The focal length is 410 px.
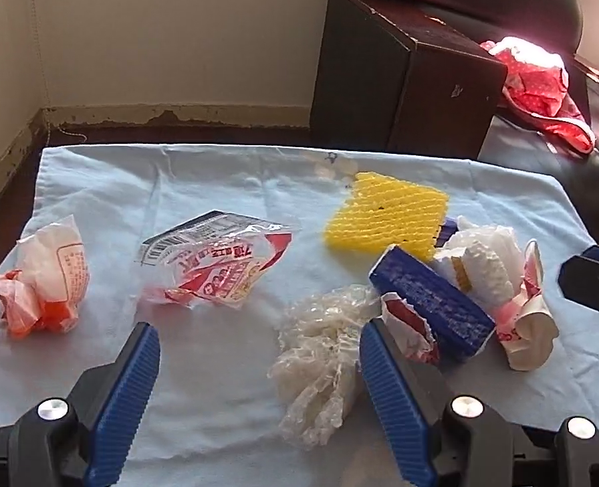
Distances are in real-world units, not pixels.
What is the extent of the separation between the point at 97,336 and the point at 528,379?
0.27 m

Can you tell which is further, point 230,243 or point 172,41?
point 172,41

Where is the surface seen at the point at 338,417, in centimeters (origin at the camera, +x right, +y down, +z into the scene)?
(1.8, 7.5, 16.7)

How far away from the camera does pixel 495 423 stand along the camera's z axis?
0.07 metres

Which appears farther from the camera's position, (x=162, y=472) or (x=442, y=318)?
(x=442, y=318)

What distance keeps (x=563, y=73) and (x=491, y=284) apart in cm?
99.6

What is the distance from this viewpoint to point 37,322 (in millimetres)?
181

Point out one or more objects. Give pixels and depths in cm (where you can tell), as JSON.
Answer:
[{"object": "blue tissue pack", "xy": [429, 310]}, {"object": "yellow foam net", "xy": [382, 216]}, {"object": "clear crinkled wrapper", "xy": [319, 380]}, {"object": "orange-and-white bag", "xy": [46, 286], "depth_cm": 18.4}, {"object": "red-and-clear snack bag", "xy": [216, 266]}]

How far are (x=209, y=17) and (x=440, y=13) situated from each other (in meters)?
0.68

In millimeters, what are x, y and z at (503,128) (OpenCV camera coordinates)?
(457, -245, 809)

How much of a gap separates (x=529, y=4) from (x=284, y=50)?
807mm

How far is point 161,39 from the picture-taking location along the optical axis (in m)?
1.11

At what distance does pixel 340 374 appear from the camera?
0.17m

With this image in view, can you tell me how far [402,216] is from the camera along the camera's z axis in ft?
0.87

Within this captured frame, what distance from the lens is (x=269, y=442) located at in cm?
18.5

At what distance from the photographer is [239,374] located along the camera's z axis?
211 mm

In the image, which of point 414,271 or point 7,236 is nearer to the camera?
point 414,271

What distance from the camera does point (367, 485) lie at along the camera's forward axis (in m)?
0.17
